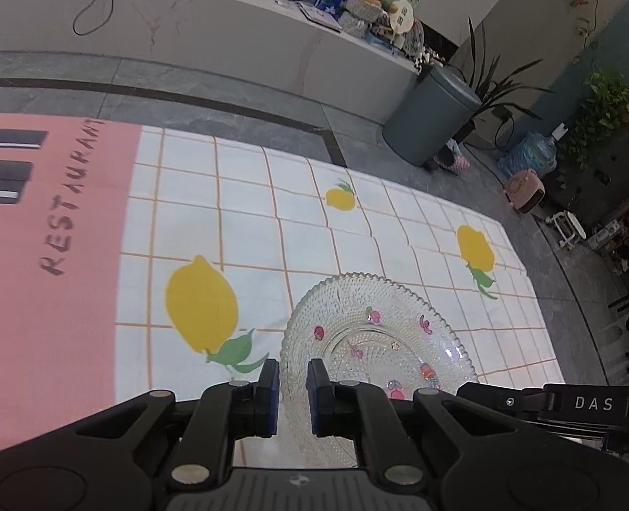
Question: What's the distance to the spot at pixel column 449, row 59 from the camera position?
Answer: 1.59 m

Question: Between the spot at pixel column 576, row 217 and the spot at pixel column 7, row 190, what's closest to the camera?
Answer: The spot at pixel column 7, row 190

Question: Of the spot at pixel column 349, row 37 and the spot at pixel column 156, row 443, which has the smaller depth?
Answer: The spot at pixel column 156, row 443

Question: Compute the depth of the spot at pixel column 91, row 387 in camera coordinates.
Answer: 0.16 m

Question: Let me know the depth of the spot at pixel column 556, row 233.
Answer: 2.23 m

